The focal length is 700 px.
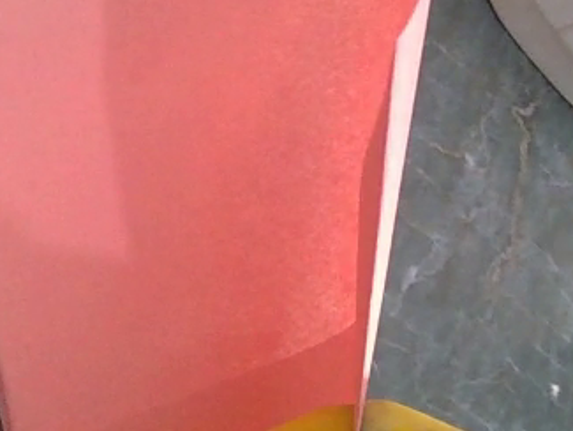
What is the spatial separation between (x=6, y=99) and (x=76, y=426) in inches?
1.98

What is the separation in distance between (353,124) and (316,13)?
2.6 centimetres

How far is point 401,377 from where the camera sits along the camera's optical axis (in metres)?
0.148

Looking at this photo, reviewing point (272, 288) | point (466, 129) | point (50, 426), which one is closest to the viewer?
point (50, 426)

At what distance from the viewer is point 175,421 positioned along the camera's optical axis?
0.362ft

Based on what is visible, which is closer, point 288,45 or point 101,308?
point 101,308

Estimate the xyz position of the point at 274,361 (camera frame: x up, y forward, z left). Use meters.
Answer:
(-0.024, 0.119, 0.002)

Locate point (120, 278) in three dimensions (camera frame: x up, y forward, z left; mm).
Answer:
(-10, 113, 26)

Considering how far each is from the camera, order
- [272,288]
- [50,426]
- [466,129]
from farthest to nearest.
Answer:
[466,129]
[272,288]
[50,426]

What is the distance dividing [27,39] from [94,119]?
0.64 inches

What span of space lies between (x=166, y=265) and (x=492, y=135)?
0.114m

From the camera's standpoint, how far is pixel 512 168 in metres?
0.195

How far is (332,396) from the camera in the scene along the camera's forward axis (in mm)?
116

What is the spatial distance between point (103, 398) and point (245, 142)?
51 mm

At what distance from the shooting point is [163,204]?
0.120m

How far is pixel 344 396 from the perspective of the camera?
0.379 ft

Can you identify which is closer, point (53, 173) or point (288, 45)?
point (53, 173)

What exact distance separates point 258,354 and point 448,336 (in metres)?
0.059

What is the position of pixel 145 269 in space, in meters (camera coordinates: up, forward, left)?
(-0.009, 0.116, 0.022)

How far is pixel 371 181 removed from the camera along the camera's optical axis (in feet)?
0.435

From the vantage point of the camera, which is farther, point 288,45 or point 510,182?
point 510,182

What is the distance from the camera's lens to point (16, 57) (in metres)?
0.113

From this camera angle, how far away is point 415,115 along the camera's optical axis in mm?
175
